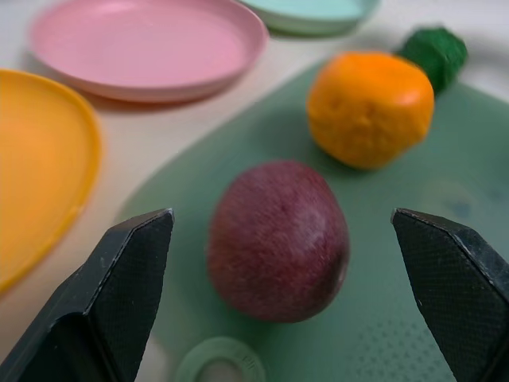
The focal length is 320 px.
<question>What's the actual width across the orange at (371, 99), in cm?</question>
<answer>Just about 6.9 cm.</answer>
